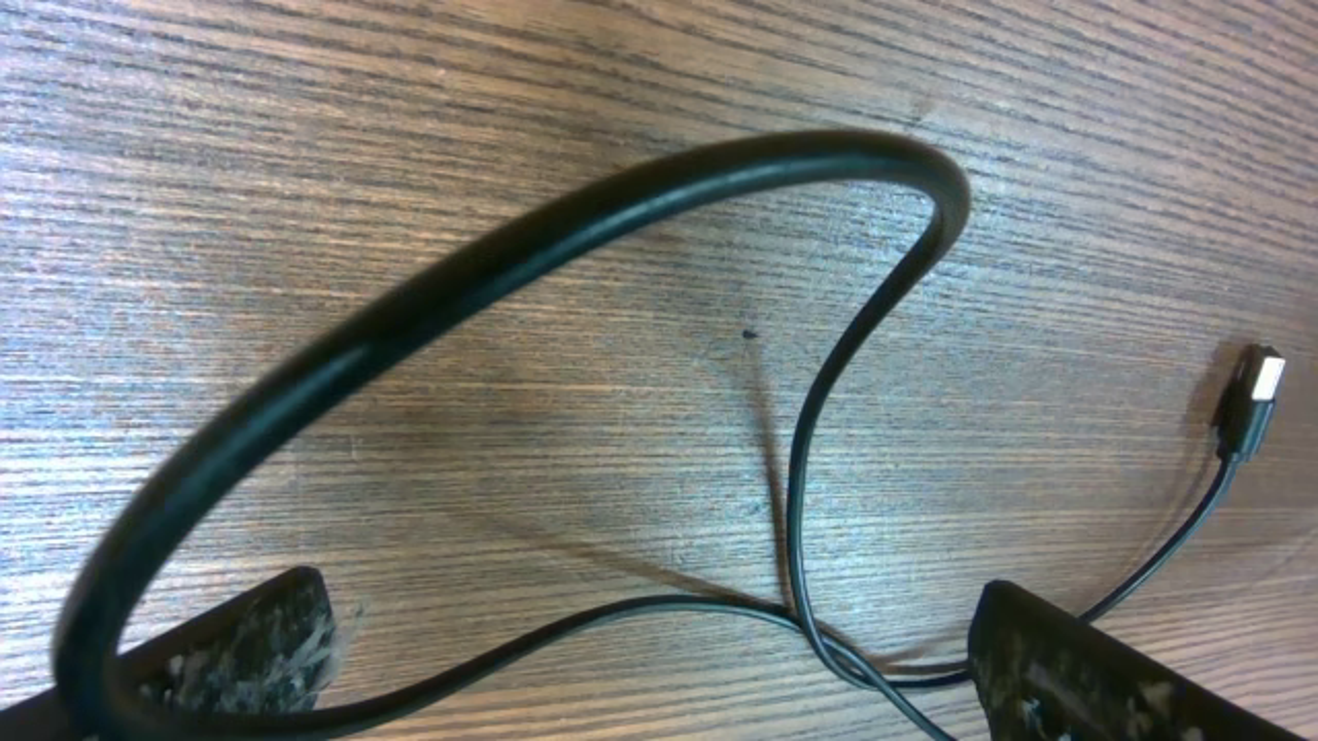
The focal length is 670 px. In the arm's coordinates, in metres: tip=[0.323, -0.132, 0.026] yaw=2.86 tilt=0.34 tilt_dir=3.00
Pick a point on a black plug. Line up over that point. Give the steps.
Black plug: pixel (1251, 392)
Going straight down, the gripper lands at: (587, 465)
Gap right in the picture ≈ 0.190 m
Gap up in the picture ≈ -0.010 m (measured parallel to the ground, though from here the point appears above the landing spot)
Picture right, in the arm's axes = (cos(yaw), sin(yaw)) = (cos(2.86), sin(2.86)) = (-0.961, 0.278)
Picture up, in the arm's axes = (-sin(yaw), cos(yaw)) = (-0.278, -0.961)
Move = gap right · picture right + gap up · picture up = 0.190 · (-0.961, 0.278) + (-0.010) · (-0.278, -0.961) = (-0.180, 0.062) m
New position = tip + move = (0.323, -0.132) + (-0.180, 0.062) = (0.143, -0.070) m
Distance to move = √((-0.180)² + 0.062²) = 0.190 m
Lined up before moving (within 0.02 m)? 0.190 ≥ 0.02, so no
